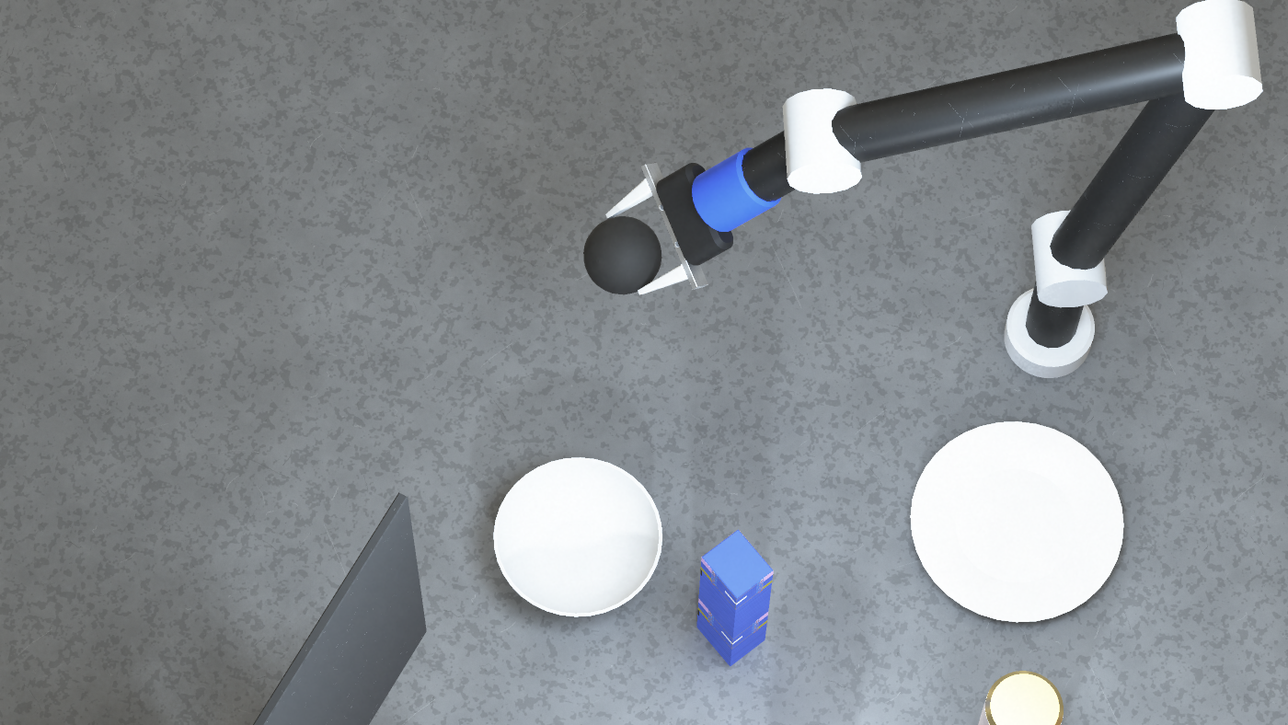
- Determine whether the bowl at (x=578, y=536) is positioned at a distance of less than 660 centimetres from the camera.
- yes
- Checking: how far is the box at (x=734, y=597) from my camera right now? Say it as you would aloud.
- three hundred twenty centimetres
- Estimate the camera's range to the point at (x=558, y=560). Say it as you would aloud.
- three hundred forty centimetres
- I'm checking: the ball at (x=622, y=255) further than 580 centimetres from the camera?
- no
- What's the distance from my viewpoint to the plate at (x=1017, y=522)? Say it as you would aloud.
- three hundred forty-one centimetres
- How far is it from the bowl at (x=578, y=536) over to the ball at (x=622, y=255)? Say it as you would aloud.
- thirty centimetres
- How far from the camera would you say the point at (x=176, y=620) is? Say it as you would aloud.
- three hundred thirty-eight centimetres
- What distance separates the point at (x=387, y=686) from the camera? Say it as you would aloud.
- three hundred twenty centimetres
